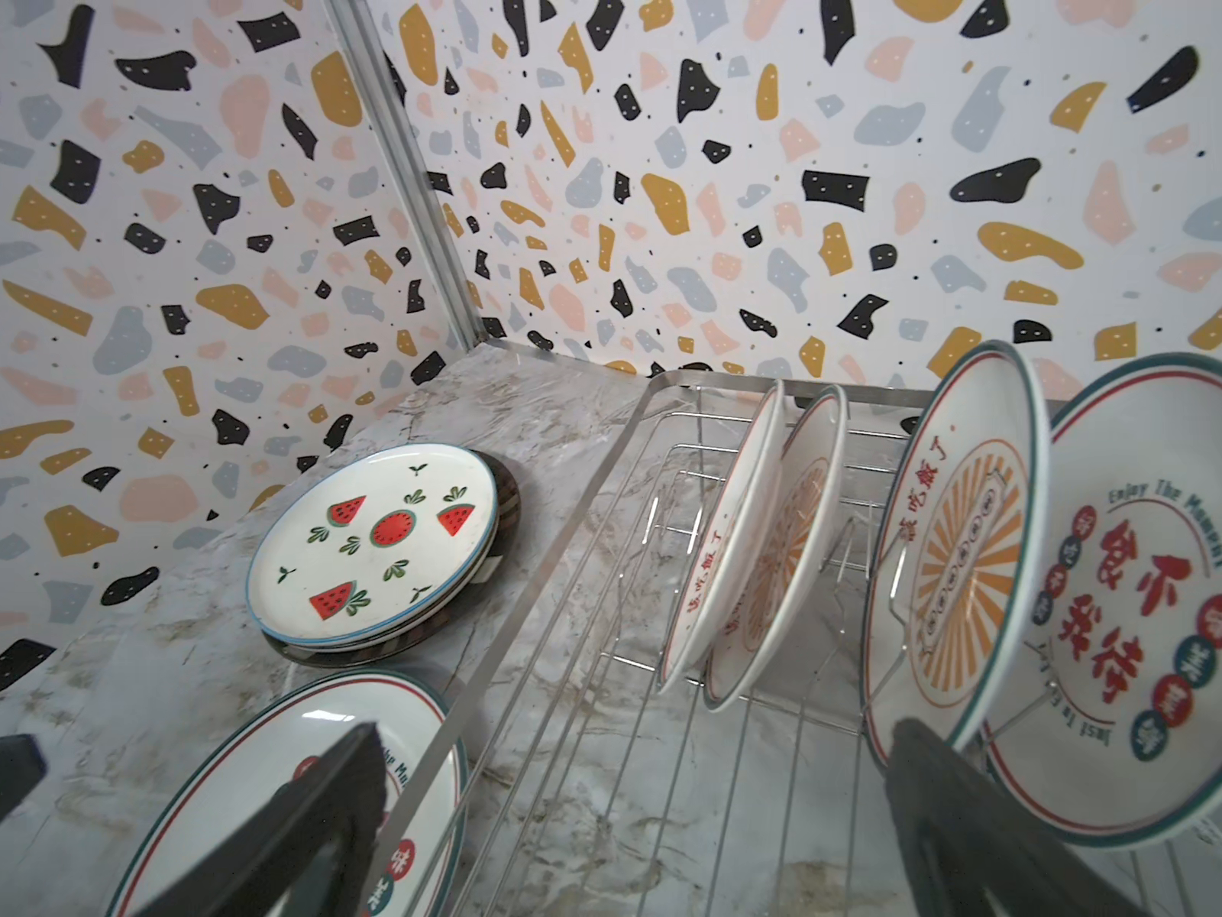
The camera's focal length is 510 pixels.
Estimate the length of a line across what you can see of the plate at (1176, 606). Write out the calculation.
Real size ≈ 17.0 cm
Edges: (1113, 846), (1221, 363)
Apparent size = √((1221 - 1113)² + (846 - 363)²) = 495 px
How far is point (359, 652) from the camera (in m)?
0.372
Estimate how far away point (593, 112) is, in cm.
49.1
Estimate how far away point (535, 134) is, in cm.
54.0
